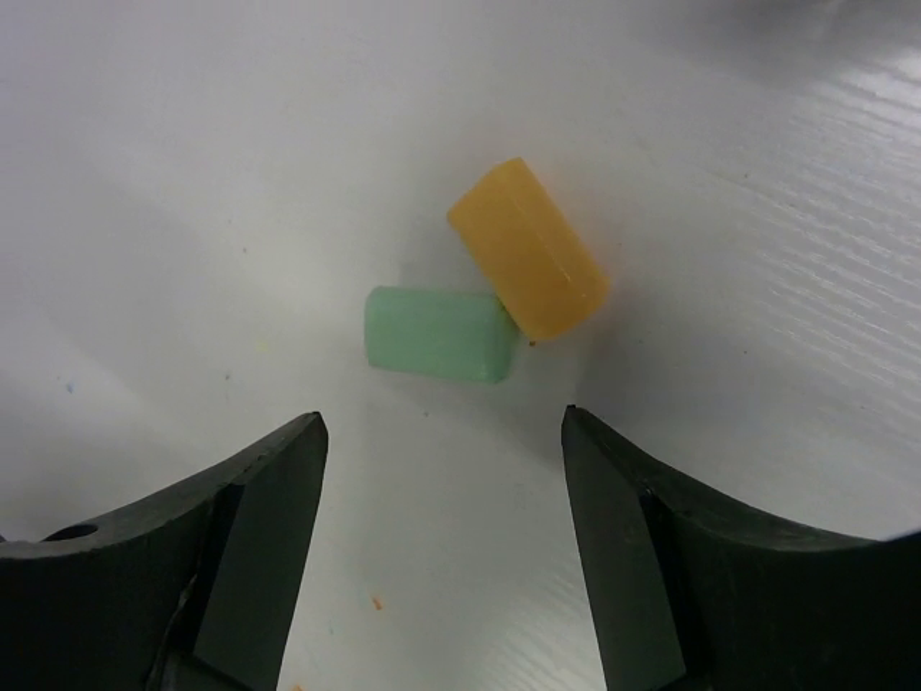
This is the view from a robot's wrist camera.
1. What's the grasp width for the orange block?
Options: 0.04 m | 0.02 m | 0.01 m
0.02 m
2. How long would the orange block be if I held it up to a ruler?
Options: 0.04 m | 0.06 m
0.04 m
